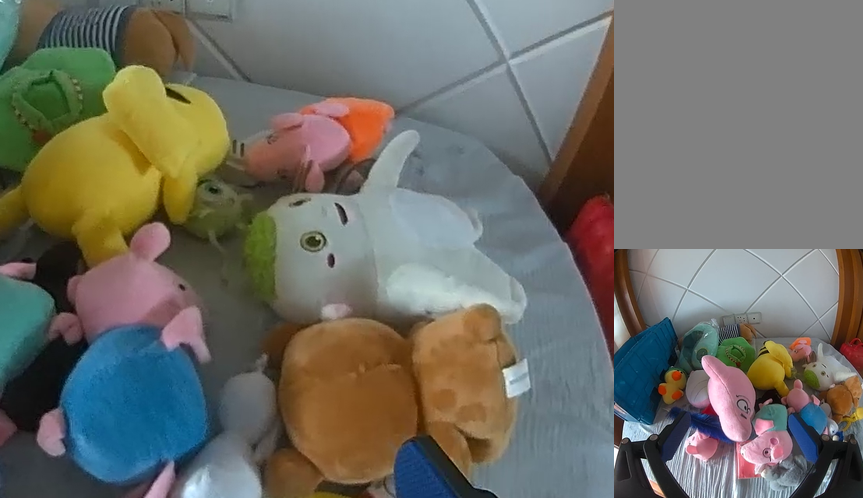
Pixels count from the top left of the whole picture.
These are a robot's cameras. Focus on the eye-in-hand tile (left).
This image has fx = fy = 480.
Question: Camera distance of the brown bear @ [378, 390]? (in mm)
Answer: That's 302 millimetres.

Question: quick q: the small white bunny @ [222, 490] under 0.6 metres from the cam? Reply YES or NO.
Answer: YES

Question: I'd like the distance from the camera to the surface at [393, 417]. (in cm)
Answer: Depth: 29.8 centimetres.

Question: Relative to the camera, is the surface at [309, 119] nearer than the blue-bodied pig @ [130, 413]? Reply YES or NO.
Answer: NO

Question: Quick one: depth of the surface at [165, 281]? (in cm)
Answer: Depth: 35.5 centimetres.

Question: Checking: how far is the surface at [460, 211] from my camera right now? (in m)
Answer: Roughly 0.483 metres from the viewpoint.

